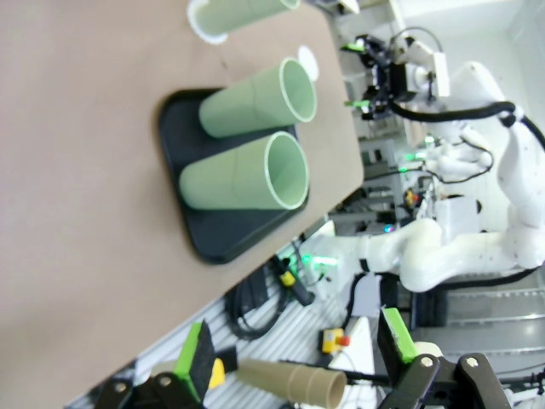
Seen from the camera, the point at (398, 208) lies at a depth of 84 inches.
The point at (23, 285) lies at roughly 9 inches from the camera.
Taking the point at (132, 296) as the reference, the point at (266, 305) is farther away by 17 inches.
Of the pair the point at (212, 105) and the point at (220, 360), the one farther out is the point at (220, 360).
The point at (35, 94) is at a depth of 10 inches.
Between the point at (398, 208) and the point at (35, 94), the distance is 87 inches.
